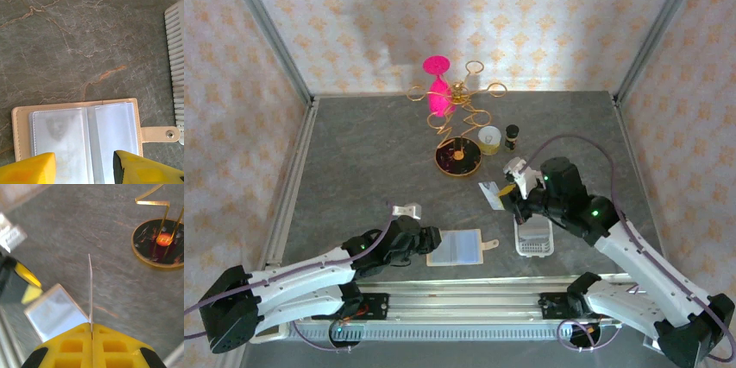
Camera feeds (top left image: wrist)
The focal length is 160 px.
1. How far should the end effector advance along its axis to be level with the card holder near (75, 140), in cm? A rough figure will do. Spell it out.
six centimetres
